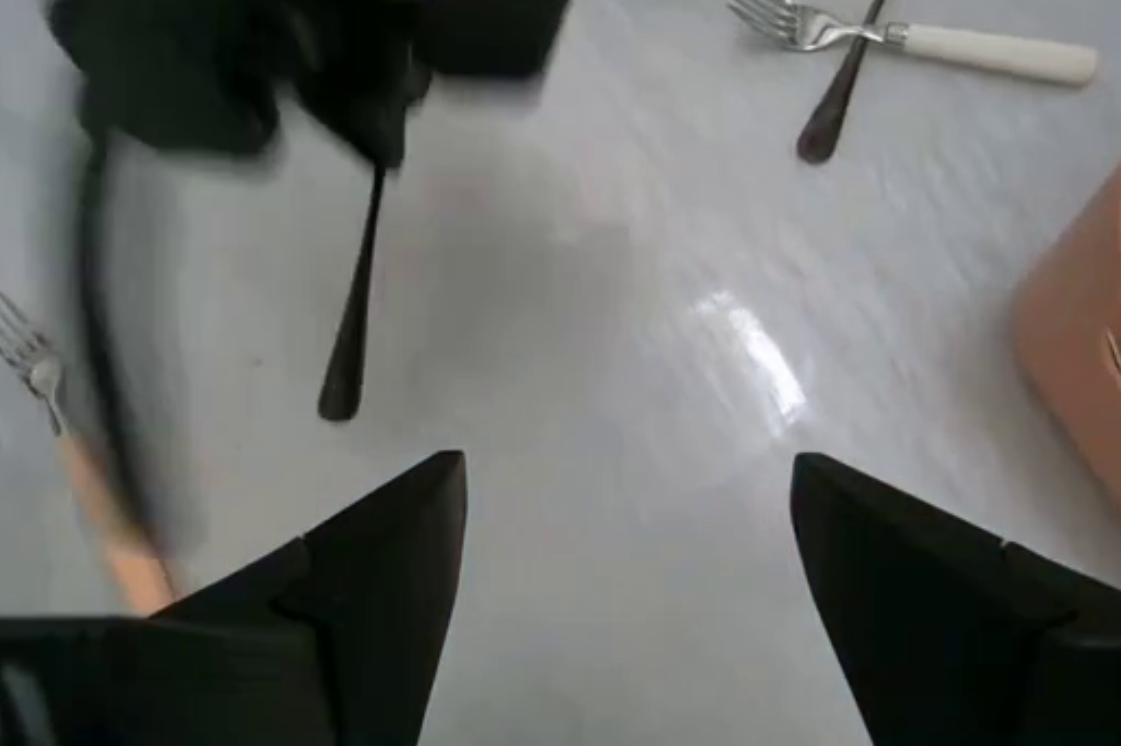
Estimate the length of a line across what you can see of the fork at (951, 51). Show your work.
Physical size ≈ 16.7 cm
Endpoints: (730, 8), (1089, 78)
Size in the image = sqrt((1089 - 730)^2 + (78 - 8)^2) = 366 px
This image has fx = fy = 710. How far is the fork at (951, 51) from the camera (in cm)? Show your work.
Depth = focal length * physical size / size in the image = 710 * 16.7 / 366 = 32.4 cm
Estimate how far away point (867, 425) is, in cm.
28.7
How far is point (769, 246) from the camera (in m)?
0.324
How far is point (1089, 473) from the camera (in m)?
0.267
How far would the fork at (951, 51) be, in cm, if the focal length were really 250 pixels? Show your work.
Depth = focal length * physical size / size in the image = 250 * 16.7 / 366 = 11.4 cm
